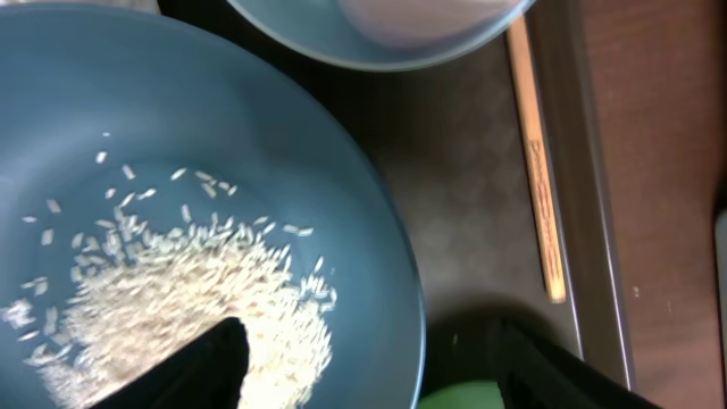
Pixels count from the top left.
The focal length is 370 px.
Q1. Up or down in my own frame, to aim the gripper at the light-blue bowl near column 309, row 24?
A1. Up

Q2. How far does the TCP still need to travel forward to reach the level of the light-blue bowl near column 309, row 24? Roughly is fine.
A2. About 2 inches

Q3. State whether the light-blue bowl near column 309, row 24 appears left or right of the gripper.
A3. Left

